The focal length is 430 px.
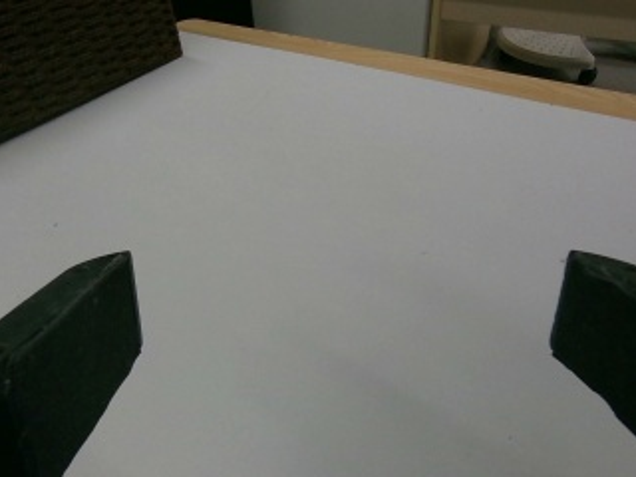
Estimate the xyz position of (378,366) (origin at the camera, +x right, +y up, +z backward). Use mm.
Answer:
(29, -62, -210)

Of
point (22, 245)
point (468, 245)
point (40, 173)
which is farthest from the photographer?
point (40, 173)

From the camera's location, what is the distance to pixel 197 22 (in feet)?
2.165

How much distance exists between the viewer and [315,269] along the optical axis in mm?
260

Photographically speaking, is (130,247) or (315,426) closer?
(315,426)

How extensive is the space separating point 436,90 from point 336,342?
0.295 m

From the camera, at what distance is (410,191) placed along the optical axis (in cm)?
30.8

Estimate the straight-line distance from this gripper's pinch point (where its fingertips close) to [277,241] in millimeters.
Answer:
171

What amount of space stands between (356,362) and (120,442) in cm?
11.5

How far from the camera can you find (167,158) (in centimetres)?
36.4

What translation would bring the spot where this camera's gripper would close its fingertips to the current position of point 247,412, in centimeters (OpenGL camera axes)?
(-3.8, -7.4, -8.6)

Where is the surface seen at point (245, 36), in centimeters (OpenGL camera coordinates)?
(-10.1, 28.1, -59.7)

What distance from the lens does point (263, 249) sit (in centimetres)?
27.6

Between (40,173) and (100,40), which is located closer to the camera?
(40,173)

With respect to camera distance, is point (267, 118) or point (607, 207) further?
point (267, 118)

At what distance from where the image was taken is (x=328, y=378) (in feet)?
0.681

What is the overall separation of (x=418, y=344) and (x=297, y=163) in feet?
0.594

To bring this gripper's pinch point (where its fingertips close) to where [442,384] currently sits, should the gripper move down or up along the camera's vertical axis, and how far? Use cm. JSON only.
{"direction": "down", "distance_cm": 6.1}

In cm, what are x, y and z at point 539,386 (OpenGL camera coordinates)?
(10.1, -6.7, -19.8)

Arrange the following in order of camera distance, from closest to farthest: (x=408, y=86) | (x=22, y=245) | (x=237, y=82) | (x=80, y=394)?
(x=80, y=394) < (x=22, y=245) < (x=408, y=86) < (x=237, y=82)

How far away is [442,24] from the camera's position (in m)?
1.373

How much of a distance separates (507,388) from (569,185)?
0.169m

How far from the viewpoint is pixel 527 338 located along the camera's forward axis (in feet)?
0.709

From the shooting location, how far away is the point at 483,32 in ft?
5.639

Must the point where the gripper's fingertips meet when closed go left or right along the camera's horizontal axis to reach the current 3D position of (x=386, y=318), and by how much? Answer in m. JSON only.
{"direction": "right", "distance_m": 0.031}

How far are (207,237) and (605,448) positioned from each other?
0.236m

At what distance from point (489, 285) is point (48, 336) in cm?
22.5
